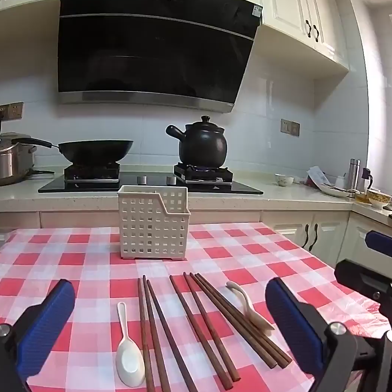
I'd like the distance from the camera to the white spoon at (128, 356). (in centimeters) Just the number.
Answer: 20.5
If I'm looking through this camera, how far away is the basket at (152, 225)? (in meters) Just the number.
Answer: 0.459
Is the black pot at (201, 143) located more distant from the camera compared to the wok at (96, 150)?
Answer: yes
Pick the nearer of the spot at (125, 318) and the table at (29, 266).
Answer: spot at (125, 318)
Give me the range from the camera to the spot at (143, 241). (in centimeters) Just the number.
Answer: 46.4
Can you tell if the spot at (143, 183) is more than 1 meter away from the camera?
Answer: no
